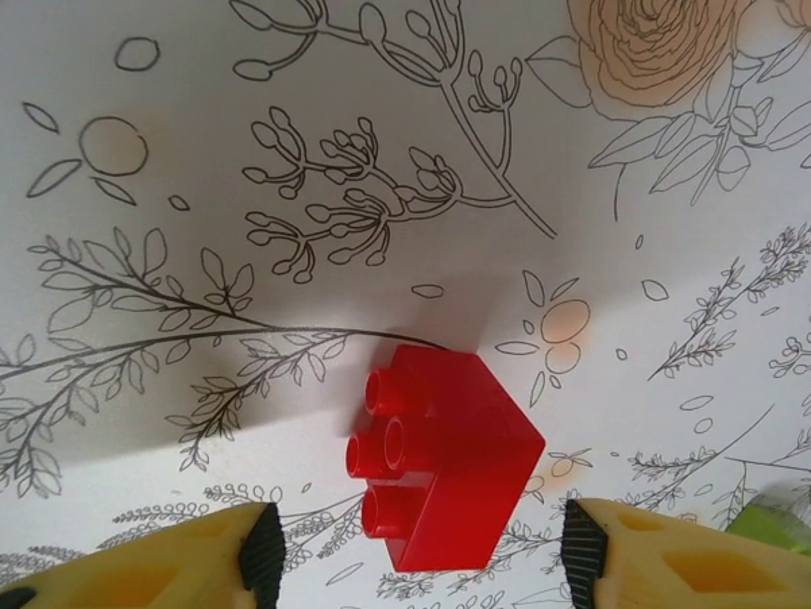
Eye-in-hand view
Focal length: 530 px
Operator: Move the end effector until it points at the small green brick seen at (775,527) — how far in each direction, sideways and vertical? (in m) Round it.
Robot: right: 0.12 m / down: 0.07 m
Operator: How far forward along the approach axis does the small green brick seen at (775,527) sit relative to the gripper's fingertips? (in m) Round it.
Robot: roughly 0.06 m
Operator: How close are the fingertips to the red lego brick seen at (448,451), distance-wise? (in m) Round it.
Robot: roughly 0.02 m
